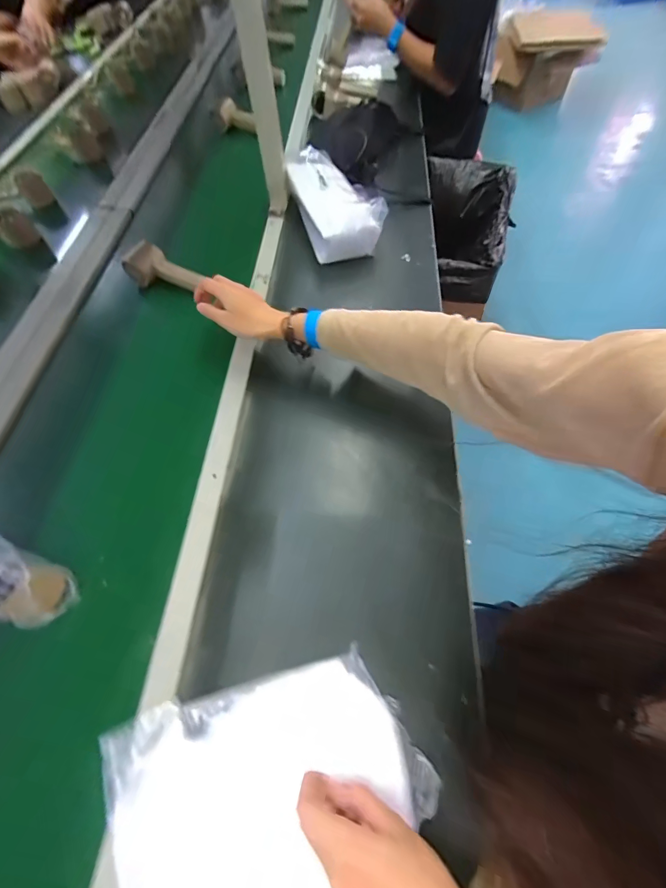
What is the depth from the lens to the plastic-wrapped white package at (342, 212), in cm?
72.8
